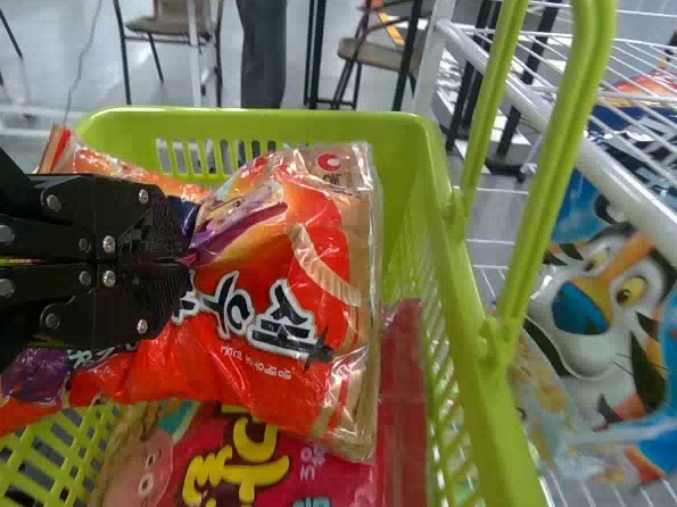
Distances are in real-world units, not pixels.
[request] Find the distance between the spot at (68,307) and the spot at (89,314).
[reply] 0.8 centimeters
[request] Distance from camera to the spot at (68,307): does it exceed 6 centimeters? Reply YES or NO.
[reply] YES
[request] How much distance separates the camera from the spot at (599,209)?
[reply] 36.3 centimeters
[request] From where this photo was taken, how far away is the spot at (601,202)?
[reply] 36.1 centimeters
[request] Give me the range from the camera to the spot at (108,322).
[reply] 13.0 centimeters
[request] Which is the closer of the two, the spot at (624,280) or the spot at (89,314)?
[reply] The spot at (89,314)
